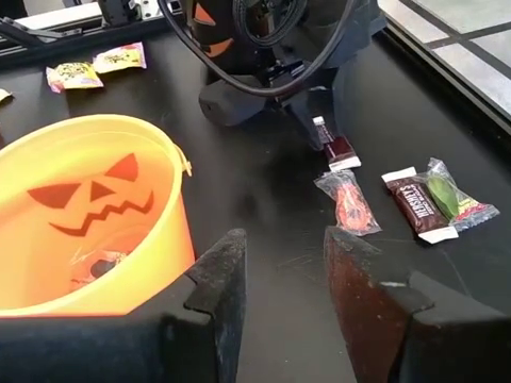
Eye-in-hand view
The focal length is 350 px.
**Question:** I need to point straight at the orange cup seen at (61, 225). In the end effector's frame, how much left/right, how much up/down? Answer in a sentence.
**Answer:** The in-plane displacement from the gripper axis to the orange cup seen at (61, 225) amounts to 167 mm to the left and 72 mm down.

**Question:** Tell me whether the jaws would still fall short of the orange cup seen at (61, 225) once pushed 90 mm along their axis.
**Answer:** yes

